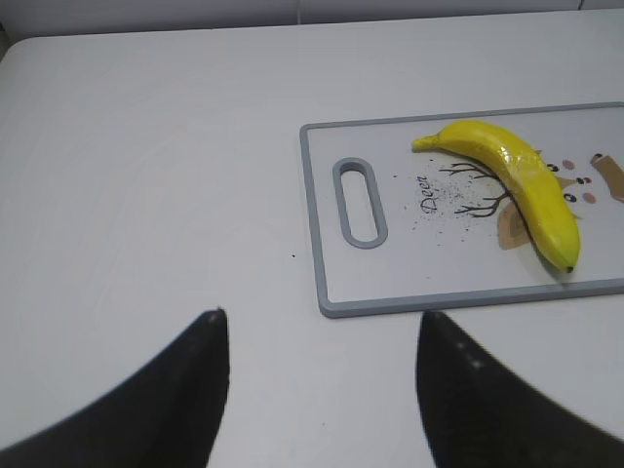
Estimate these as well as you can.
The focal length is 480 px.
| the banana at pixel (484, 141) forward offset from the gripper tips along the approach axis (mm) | 349 |
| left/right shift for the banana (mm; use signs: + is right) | 155 |
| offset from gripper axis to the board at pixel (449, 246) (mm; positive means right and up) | [112, -94] |
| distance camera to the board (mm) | 412 |
